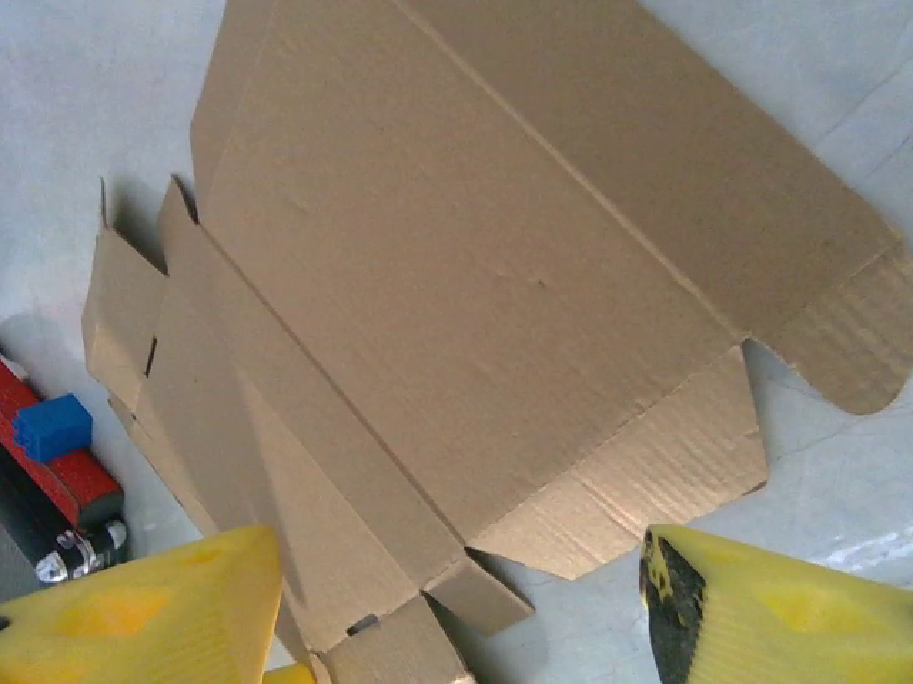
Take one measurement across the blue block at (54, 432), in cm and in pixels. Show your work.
True span ≈ 4.5 cm
Edge pixels: (43, 400), (63, 455)
Span in pixels = √((63 - 43)² + (455 - 400)²) = 59 px
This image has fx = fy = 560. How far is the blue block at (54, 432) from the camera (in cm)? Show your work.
Depth = focal length · true span / span in pixels = 560 · 4.5 / 59 = 42.7 cm
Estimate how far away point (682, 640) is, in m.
0.08
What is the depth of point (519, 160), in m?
0.18
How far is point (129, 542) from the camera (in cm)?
47.6
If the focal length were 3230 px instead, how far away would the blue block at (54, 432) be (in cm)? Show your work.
Depth = focal length · true span / span in pixels = 3230 · 4.5 / 59 = 246.4 cm
